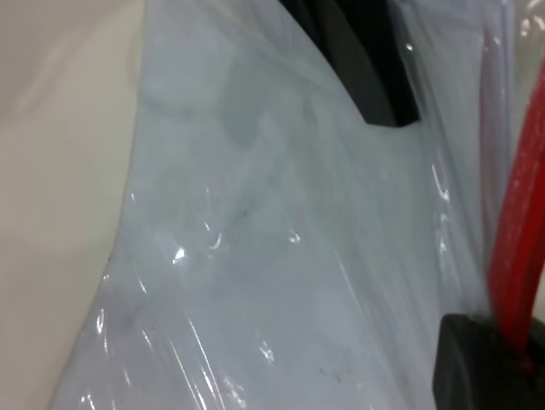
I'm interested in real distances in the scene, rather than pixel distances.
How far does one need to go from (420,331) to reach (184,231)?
12.7 centimetres

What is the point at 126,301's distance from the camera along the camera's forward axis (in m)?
0.286

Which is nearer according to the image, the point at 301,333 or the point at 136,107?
the point at 301,333

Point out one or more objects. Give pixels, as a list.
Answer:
- red strip (529, 217)

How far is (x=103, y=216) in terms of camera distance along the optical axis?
300mm

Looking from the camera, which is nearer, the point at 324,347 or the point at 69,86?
the point at 324,347

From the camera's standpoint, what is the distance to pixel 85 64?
32.6 centimetres

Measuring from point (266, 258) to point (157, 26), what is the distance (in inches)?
5.80

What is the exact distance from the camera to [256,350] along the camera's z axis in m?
0.264

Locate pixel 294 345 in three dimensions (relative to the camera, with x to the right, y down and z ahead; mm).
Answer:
(10, 66, 260)

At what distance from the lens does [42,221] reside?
1.025 feet

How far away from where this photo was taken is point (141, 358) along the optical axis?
10.89 inches

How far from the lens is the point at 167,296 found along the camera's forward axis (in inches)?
11.03

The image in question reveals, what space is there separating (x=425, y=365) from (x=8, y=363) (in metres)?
0.217

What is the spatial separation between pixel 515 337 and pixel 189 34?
0.814ft

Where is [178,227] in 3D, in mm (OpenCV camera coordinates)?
(-49, 12, 290)

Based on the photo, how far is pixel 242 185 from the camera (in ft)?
0.951
